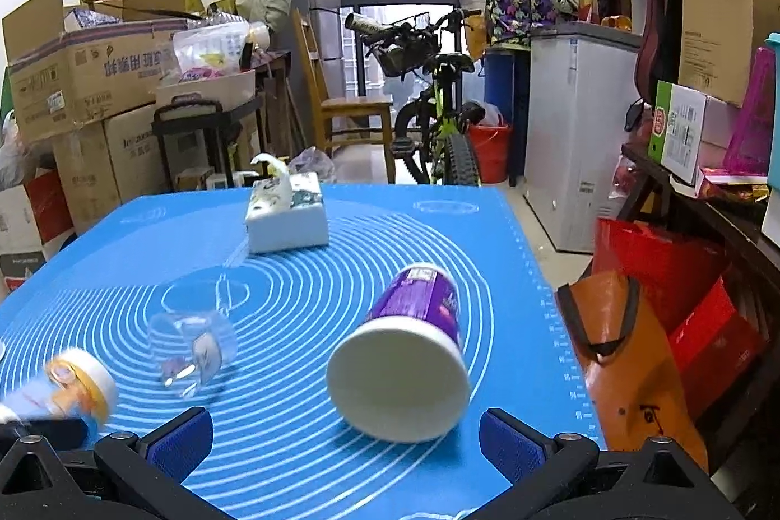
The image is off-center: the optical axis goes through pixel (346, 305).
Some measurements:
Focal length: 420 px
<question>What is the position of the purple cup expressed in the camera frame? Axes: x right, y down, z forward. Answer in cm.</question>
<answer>2.8, 2.0, 22.4</answer>
